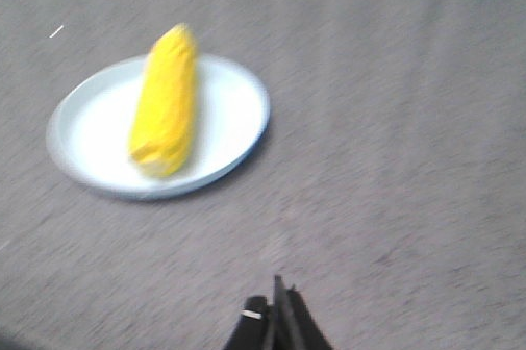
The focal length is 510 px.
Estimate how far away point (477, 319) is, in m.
0.337
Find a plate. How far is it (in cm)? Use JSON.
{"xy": [228, 111], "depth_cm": 48.3}
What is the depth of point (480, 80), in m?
0.528
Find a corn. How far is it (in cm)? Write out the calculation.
Pixel: (164, 98)
Edges: (140, 96), (196, 105)
Apparent size = sqrt((196 - 140)^2 + (105 - 96)^2) = 57 px
Actual size ≈ 4.7 cm
Distance = focal length * actual size / apparent size = 510 * 4.7 / 57 = 42.1 cm
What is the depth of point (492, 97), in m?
0.508
